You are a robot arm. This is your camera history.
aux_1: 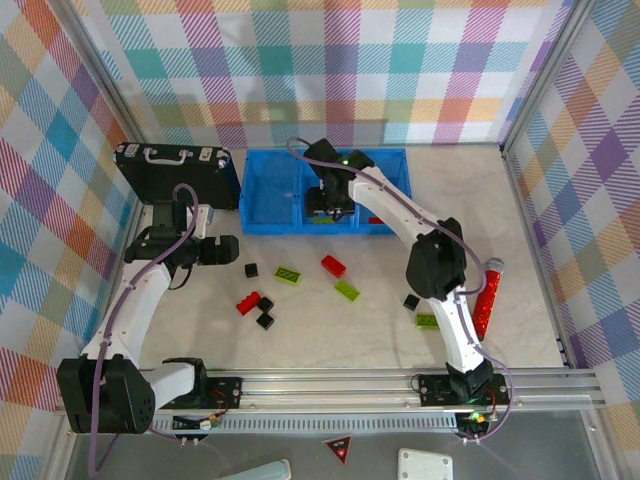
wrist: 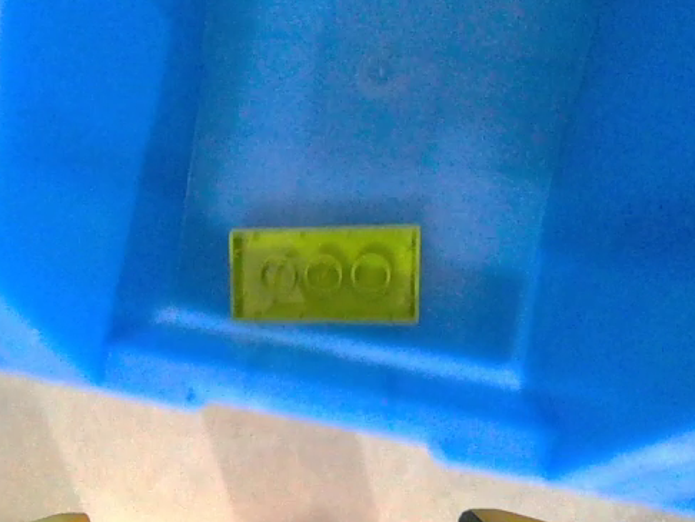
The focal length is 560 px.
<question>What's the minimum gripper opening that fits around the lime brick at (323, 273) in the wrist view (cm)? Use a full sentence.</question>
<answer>The lime brick at (323, 273) in the wrist view has a width of 3.2 cm.</answer>
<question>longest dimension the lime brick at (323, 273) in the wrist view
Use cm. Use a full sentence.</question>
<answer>Taking its longest dimension, the lime brick at (323, 273) in the wrist view measures about 6.5 cm.</answer>
